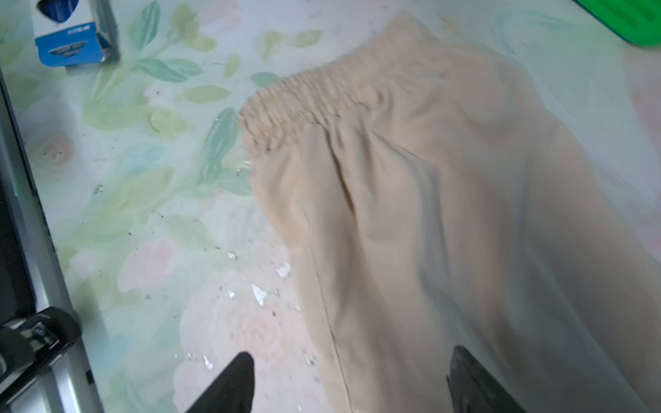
Operator: I'm trying to figure out how much farther back the point at (316, 49) is than the point at (385, 344). Any idea? In inches, please.
Robot: 2.6in, approximately.
Operator: Tell me how far into the scene the point at (101, 20) sits, measured from the camera. In inches, please.
Robot: 9.8in from the camera.
Operator: Please determine how far apart the point at (70, 310) and the point at (385, 344) are. In inches, please.
Robot: approx 8.9in
Operator: Where along the depth axis is the point at (70, 310), counting from the camera? In inches, please.
Robot: Maybe 8.3in.
Operator: Find the depth of the point at (390, 63). In inches, please.
Robot: The point at (390, 63) sits about 9.2in away.
Operator: Along the viewing direction, how far away is the point at (29, 408)? In inches, please.
Robot: 7.8in or so.
Operator: I need to know if the point at (135, 54) is closer than 4in to the camera.
Robot: no
Operator: Give an estimate of the distance between the point at (316, 49) and the point at (135, 54). In inches, please.
Robot: roughly 6.2in
